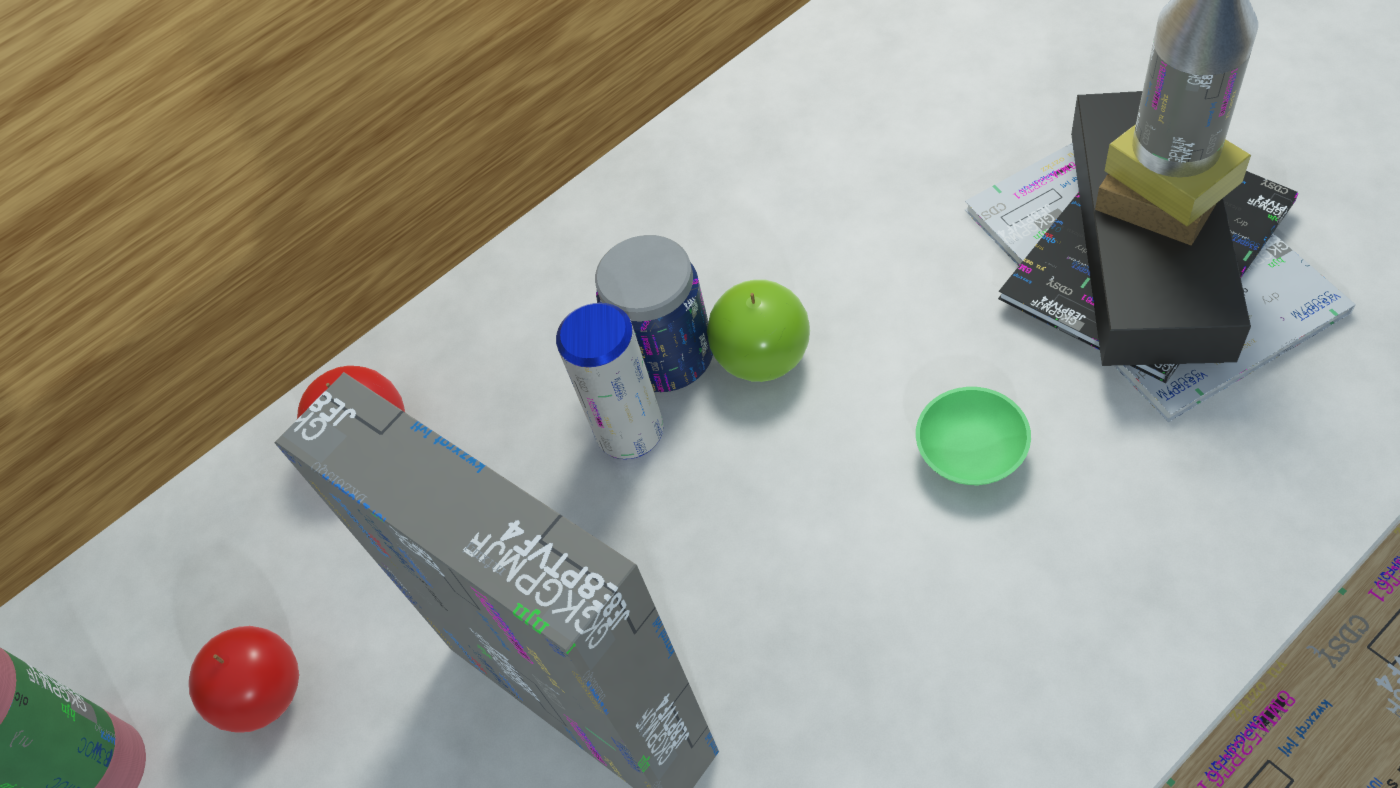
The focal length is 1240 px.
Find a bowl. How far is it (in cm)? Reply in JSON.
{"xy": [973, 435], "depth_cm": 90.0}
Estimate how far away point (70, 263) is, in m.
1.186
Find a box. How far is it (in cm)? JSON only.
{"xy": [1150, 269], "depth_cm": 87.9}
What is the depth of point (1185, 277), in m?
0.871
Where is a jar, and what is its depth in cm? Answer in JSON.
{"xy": [659, 307], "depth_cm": 87.4}
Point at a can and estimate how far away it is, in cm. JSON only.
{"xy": [610, 379], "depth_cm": 84.2}
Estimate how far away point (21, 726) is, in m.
0.739
